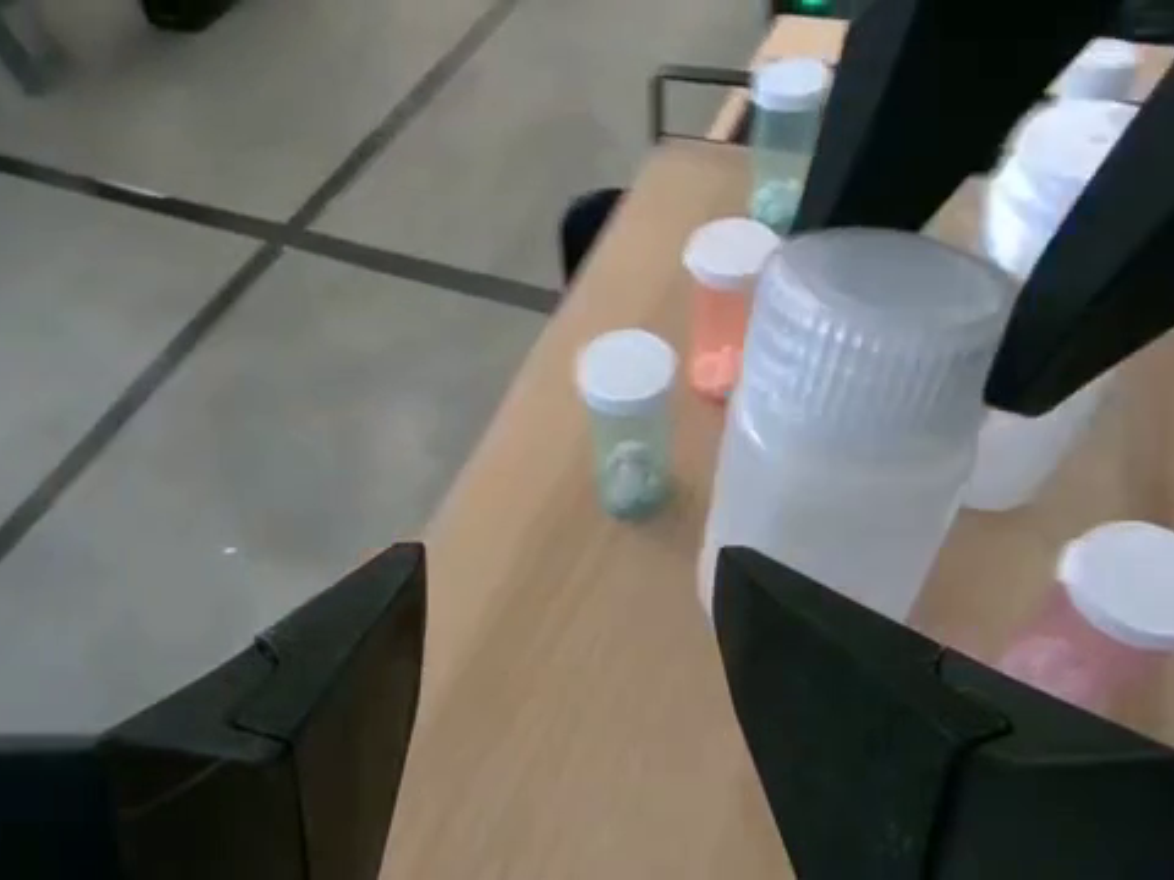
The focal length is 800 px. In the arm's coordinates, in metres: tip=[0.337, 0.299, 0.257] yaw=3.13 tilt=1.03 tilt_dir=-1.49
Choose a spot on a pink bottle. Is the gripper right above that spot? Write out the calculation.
Pink bottle: at (730, 248)
Going straight down, the gripper lands at: (635, 813)
Gap right in the image: about 0.045 m
Gap up in the image: about 0.142 m
Image right, in the arm's axes = (cos(yaw), sin(yaw)) = (cos(3.13), sin(3.13)) = (-1.000, 0.012)
Image up, in the arm's axes = (-sin(yaw), cos(yaw)) = (-0.012, -1.000)
Move = gap right * image right + gap up * image up = 0.045 * (-1.000, 0.012) + 0.142 * (-0.012, -1.000) = (-0.047, -0.141) m
New position = tip + move = (0.337, 0.299) + (-0.047, -0.141) = (0.290, 0.158) m
Distance to move = sqrt((-0.047)^2 + (-0.141)^2) = 0.149 m
Lined up (within 0.02 m)? 0.149 >= 0.02, so no
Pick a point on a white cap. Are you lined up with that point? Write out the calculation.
White cap: at (1148, 587)
Going straight down, the gripper lands at: (635, 813)
Gap right in the image: about 0.109 m
Gap up in the image: about 0.023 m
Image right, in the arm's axes = (cos(yaw), sin(yaw)) = (cos(3.13), sin(3.13)) = (-1.000, 0.012)
Image up, in the arm's axes = (-sin(yaw), cos(yaw)) = (-0.012, -1.000)
Move = gap right * image right + gap up * image up = 0.109 * (-1.000, 0.012) + 0.023 * (-0.012, -1.000) = (-0.109, -0.022) m
New position = tip + move = (0.337, 0.299) + (-0.109, -0.022) = (0.228, 0.277) m
Distance to move = sqrt((-0.109)^2 + (-0.022)^2) = 0.111 m
Lined up (within 0.02 m)? 0.111 >= 0.02, so no
